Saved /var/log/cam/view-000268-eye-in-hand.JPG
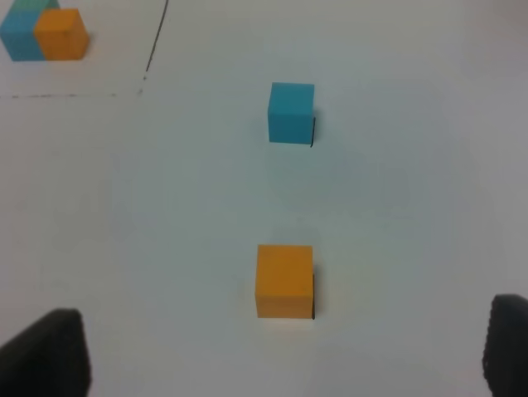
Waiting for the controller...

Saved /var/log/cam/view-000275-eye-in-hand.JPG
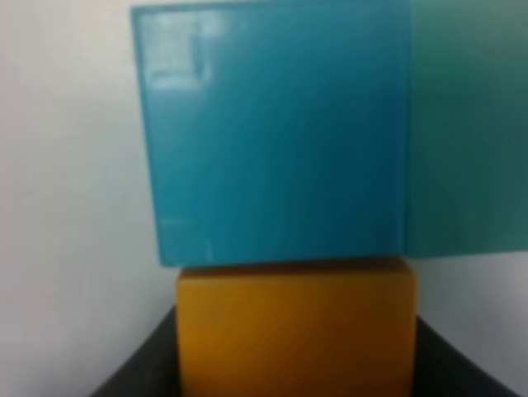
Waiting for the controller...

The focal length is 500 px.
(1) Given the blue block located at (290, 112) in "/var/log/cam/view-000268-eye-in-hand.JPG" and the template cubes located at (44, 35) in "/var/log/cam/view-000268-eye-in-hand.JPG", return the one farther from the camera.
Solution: The template cubes
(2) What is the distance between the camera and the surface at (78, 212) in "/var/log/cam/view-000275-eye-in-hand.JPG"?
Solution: 0.120 m
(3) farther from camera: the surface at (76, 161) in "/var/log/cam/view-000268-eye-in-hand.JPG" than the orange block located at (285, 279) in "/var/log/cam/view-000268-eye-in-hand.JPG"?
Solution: Yes
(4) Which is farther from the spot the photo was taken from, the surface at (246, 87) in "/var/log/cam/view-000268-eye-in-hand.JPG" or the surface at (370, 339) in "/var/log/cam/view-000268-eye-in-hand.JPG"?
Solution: The surface at (246, 87) in "/var/log/cam/view-000268-eye-in-hand.JPG"
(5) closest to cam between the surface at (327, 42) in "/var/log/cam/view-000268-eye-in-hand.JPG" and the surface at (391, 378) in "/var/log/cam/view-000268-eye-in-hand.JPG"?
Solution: The surface at (391, 378) in "/var/log/cam/view-000268-eye-in-hand.JPG"
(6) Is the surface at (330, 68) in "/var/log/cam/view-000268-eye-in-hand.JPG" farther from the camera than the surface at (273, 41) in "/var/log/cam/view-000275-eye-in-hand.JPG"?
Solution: Yes
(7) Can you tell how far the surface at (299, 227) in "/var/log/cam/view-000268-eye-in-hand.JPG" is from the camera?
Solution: 0.431 m
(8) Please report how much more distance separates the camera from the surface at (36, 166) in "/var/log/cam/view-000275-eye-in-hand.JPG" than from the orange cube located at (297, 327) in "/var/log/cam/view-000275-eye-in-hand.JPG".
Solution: 0.026 m
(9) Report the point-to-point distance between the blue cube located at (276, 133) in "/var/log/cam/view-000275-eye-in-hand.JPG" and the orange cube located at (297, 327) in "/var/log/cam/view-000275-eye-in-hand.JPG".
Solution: 0.035 m
